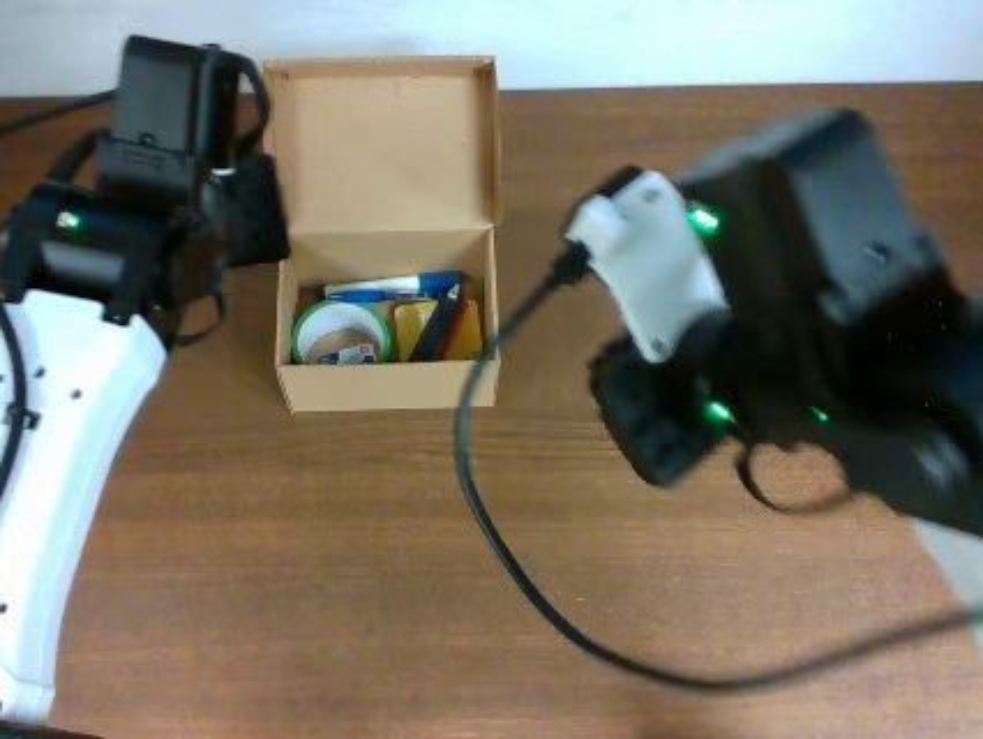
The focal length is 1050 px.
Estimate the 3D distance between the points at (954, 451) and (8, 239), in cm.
40.3
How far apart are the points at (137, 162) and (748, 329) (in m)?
0.301
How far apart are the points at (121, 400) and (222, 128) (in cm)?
15.9
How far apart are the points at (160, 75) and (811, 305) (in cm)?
32.0
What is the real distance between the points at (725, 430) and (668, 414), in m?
0.032
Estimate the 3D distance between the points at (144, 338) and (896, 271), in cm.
31.0
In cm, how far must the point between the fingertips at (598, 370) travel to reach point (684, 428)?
10.2
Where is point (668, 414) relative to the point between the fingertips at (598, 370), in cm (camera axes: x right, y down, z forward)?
1.7, 2.4, -9.8
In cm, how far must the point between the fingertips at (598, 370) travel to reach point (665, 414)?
10.3
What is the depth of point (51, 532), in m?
0.435
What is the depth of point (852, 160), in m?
0.352
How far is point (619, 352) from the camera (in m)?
0.489
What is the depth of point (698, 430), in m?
0.474
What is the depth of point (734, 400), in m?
0.433
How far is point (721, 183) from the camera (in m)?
0.369
